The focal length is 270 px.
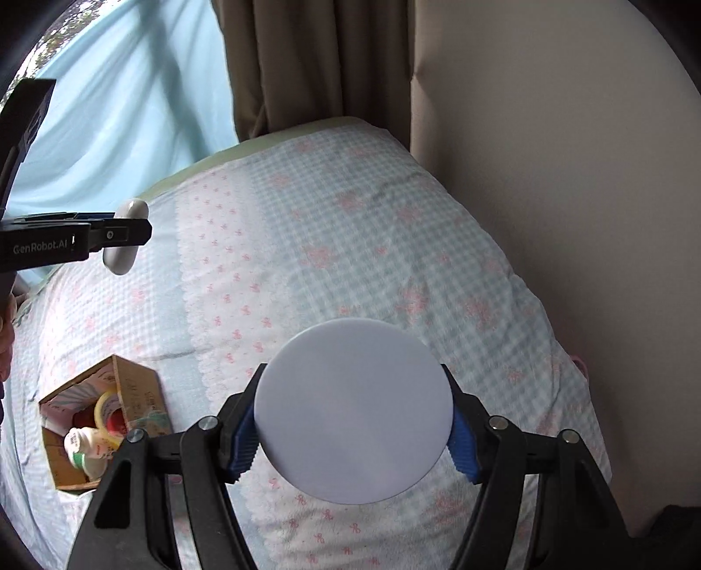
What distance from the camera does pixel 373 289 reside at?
0.38m

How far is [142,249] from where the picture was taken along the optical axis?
435 mm

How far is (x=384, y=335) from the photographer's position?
0.09 metres

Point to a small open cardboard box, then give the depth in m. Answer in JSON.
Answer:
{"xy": [127, 390], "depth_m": 0.243}

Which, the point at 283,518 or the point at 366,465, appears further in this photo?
the point at 283,518

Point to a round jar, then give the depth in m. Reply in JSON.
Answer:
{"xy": [354, 410], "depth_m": 0.080}

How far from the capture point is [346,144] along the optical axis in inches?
20.69

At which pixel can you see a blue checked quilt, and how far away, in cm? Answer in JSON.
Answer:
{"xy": [351, 246], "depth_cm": 40.9}

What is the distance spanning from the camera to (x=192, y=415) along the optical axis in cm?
31.2

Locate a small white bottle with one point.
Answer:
(86, 447)

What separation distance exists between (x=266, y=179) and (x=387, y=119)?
42.2cm

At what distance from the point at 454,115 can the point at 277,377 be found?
2.276 ft

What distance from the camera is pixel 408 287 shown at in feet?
1.23

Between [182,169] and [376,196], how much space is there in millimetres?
517

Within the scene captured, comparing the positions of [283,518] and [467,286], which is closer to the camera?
[283,518]

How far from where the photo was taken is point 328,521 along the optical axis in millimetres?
247

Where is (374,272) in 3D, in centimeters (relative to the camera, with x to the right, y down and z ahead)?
(3.5, -4.2, 38.9)

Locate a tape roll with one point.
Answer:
(105, 408)

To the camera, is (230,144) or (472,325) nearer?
(472,325)

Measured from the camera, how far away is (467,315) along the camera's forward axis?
0.35 m

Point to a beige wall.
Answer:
(570, 176)

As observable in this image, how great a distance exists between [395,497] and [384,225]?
395mm

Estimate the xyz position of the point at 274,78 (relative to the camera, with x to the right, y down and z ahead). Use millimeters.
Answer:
(-179, -524, 453)
